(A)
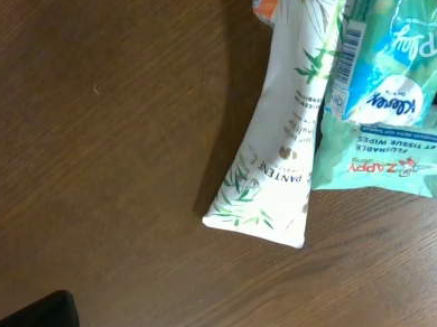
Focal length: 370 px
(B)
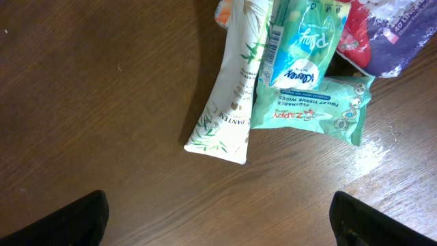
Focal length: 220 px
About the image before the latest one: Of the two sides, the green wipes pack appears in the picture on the right.
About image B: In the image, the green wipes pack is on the right.
